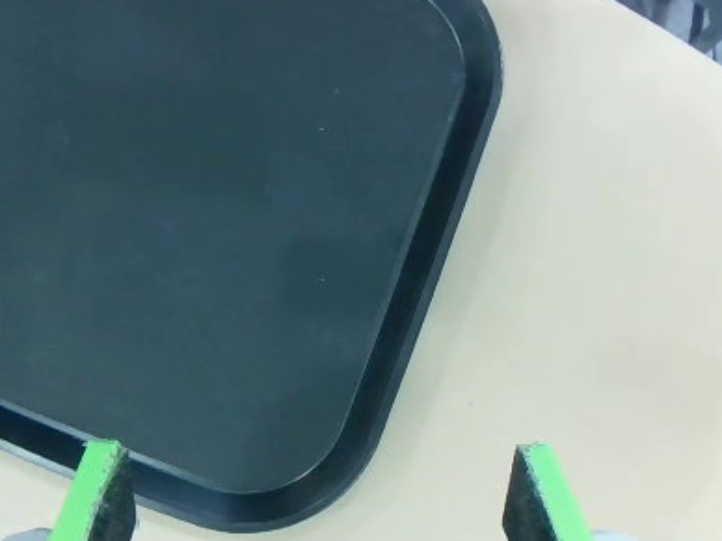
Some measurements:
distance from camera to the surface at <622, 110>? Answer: 0.308 m
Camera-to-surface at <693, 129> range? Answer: 0.314 m
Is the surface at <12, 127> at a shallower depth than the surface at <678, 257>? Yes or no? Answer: Yes
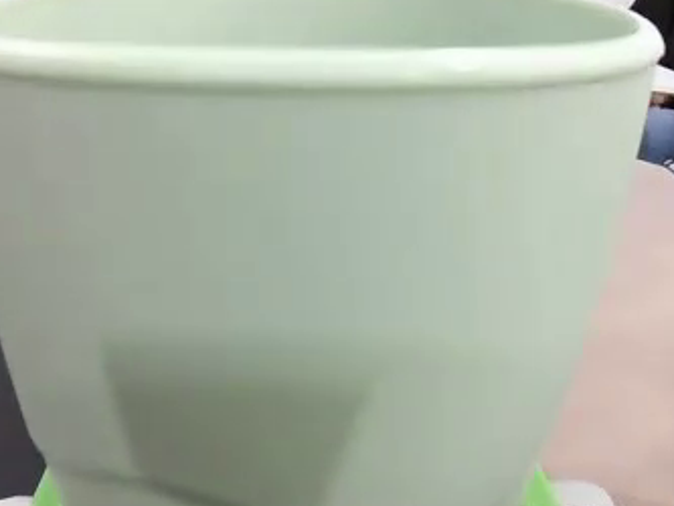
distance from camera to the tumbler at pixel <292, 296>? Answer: 0.060 m
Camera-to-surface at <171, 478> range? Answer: 0.073 m
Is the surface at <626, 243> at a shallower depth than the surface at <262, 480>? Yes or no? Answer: No
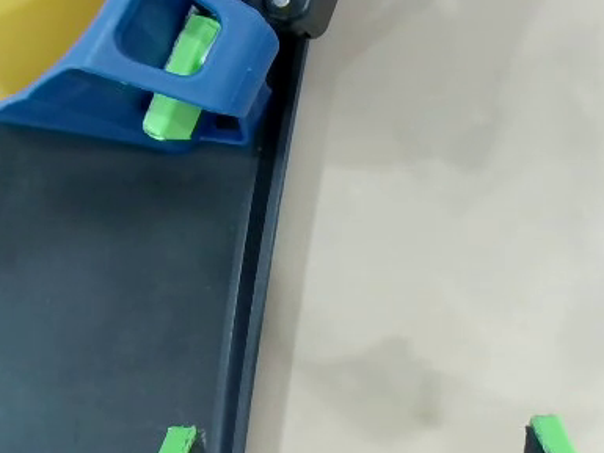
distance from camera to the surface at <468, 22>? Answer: 0.225 m
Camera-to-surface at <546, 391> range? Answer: 0.210 m
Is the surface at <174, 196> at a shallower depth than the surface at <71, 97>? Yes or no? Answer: No
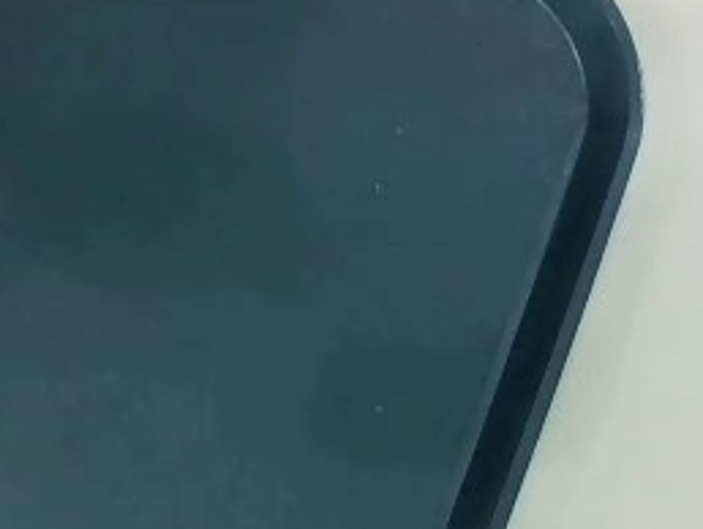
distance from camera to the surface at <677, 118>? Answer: 0.302 m
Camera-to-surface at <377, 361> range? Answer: 0.283 m
